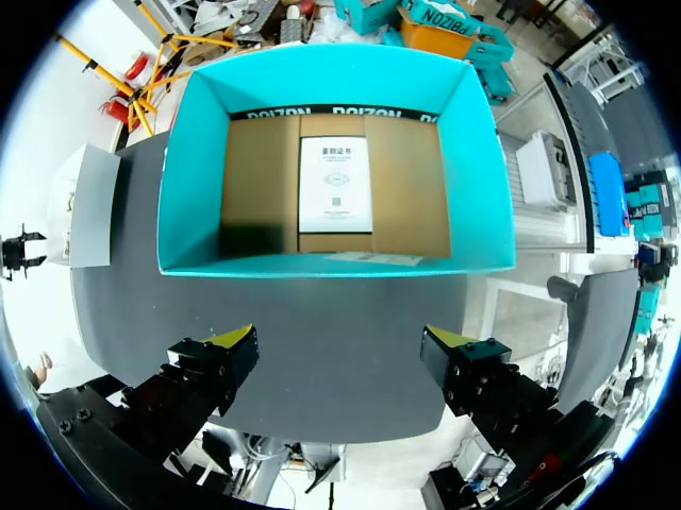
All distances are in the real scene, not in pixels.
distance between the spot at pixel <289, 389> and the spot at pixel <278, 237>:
277 millimetres
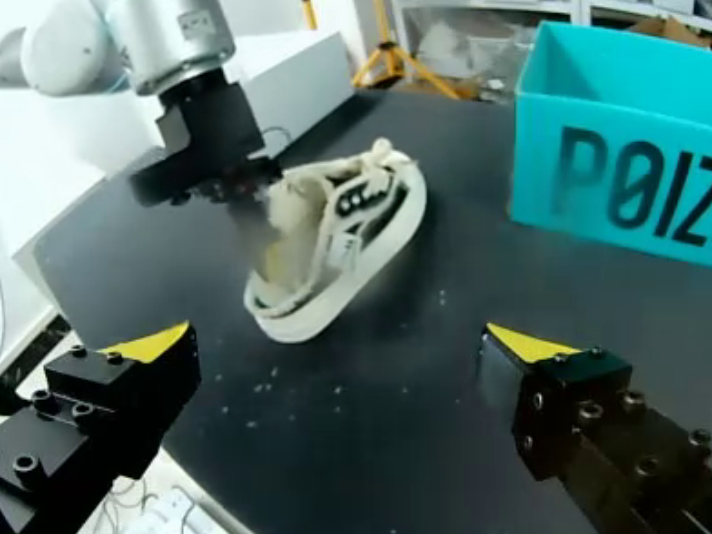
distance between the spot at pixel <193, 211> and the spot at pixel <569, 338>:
519 millimetres
